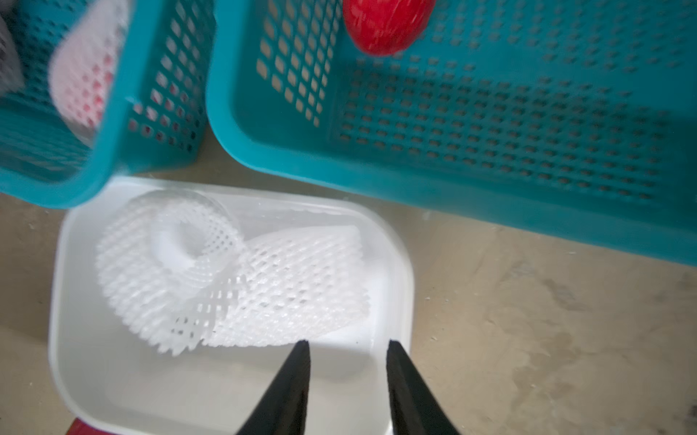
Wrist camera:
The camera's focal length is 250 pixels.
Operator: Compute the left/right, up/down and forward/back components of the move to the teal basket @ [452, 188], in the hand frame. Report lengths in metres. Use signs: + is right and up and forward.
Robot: [0.045, 0.050, 0.039]
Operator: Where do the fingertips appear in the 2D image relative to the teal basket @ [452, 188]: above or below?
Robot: below
